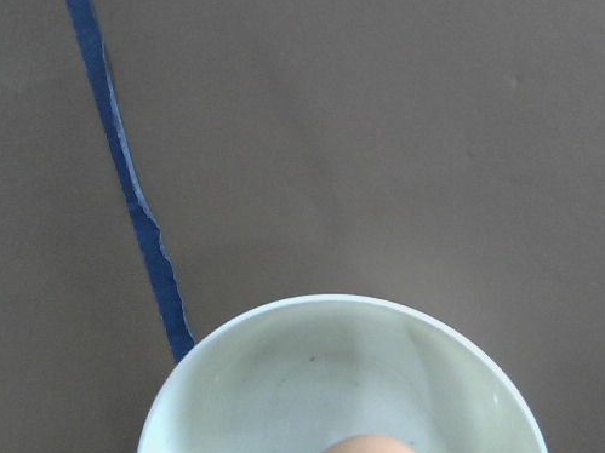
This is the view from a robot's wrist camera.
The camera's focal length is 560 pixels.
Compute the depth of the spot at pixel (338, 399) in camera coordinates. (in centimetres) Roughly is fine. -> 21 centimetres
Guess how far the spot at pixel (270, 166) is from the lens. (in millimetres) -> 207 millimetres
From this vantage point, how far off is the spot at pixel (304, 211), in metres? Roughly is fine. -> 0.21 metres
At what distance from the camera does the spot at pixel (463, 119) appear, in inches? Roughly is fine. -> 8 inches
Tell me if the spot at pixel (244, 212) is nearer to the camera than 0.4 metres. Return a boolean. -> True
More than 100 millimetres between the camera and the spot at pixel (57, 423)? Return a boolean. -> True
